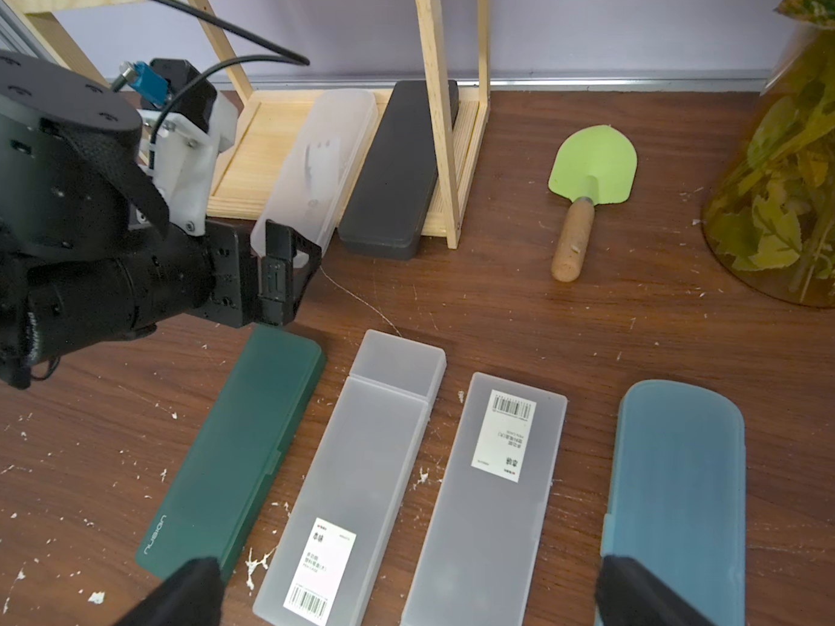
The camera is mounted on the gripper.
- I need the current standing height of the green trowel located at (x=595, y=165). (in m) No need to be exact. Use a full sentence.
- The green trowel located at (x=595, y=165) stands 0.02 meters high.
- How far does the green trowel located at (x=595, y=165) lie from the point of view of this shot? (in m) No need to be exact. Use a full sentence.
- Looking through the camera, the green trowel located at (x=595, y=165) is about 0.39 meters away.
